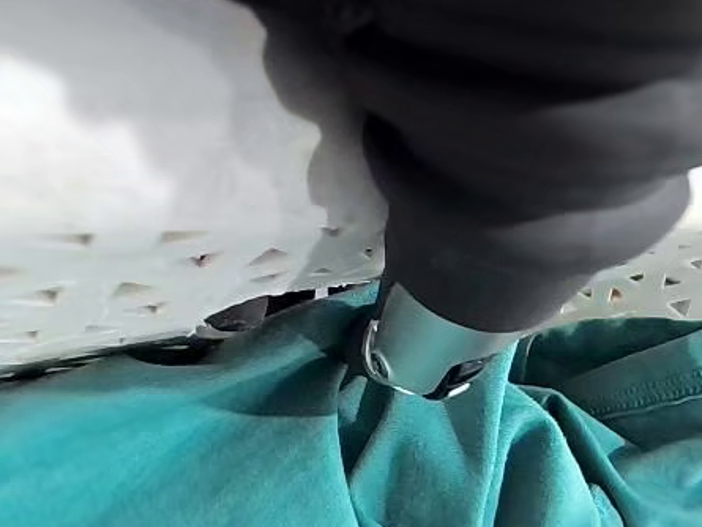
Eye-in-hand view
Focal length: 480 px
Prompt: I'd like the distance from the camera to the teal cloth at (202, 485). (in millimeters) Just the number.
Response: 92

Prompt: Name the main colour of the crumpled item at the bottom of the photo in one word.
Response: Teal

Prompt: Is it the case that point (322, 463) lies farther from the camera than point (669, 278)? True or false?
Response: false

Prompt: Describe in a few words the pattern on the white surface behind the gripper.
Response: Rows of small triangular holes

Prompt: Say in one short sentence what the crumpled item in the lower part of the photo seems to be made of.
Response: It seems to be made of soft fabric.

